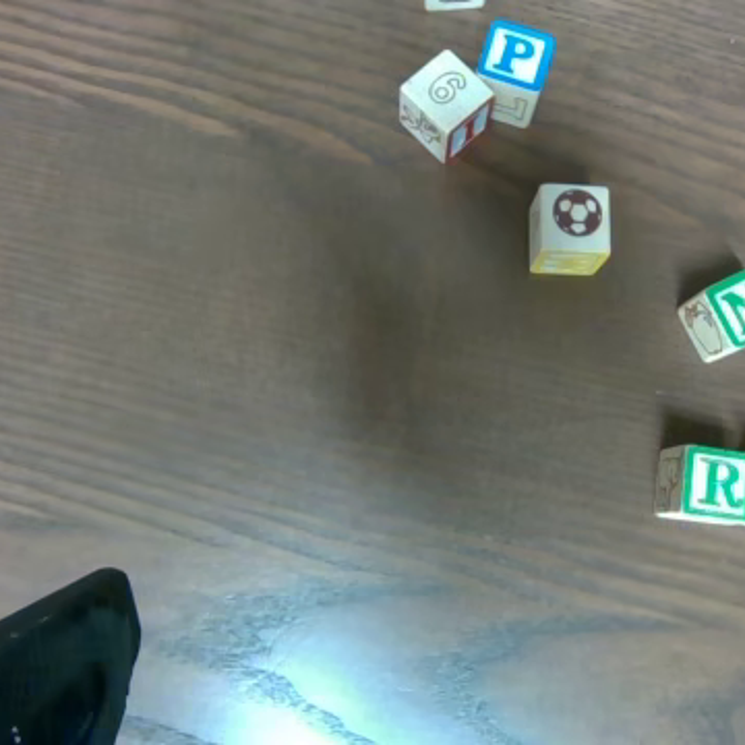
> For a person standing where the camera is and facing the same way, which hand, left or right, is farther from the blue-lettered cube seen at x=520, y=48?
left
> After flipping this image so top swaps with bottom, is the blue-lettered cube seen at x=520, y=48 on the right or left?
right
